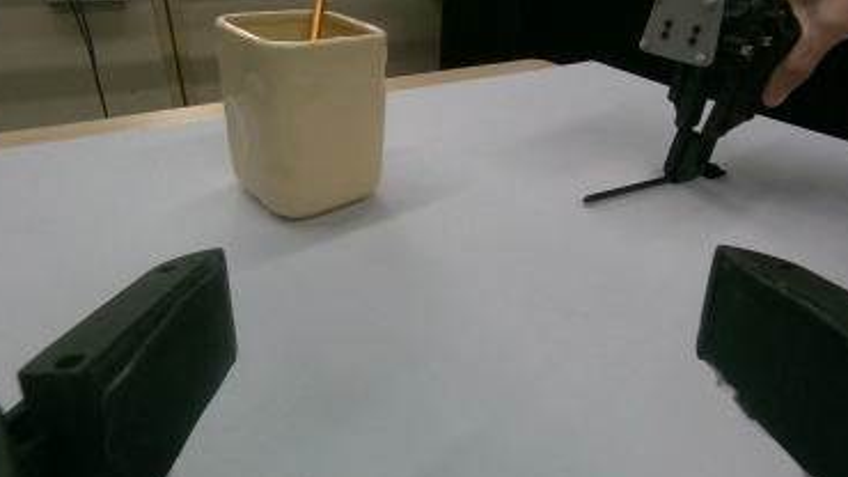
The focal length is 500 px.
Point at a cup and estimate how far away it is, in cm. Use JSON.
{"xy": [303, 115], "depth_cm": 27.4}
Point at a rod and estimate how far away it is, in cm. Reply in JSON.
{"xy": [626, 191], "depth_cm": 38.0}
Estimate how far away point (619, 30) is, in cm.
120.4
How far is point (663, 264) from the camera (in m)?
0.307
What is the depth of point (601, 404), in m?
0.215
